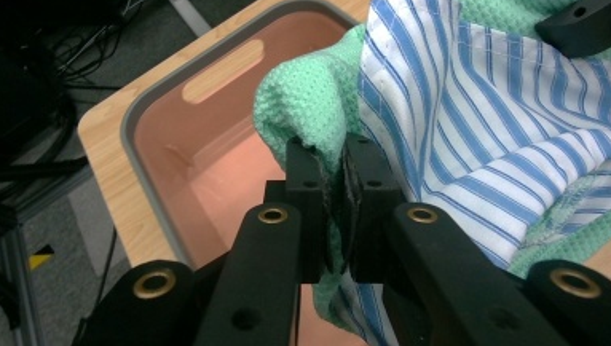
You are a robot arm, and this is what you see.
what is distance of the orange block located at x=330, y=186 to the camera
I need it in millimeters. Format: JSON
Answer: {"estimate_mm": null}
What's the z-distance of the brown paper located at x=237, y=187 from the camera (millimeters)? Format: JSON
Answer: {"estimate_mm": null}
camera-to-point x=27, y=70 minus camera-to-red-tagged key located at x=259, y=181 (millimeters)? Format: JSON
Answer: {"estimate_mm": null}
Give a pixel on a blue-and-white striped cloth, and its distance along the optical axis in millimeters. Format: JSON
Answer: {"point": [476, 126], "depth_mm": 105}
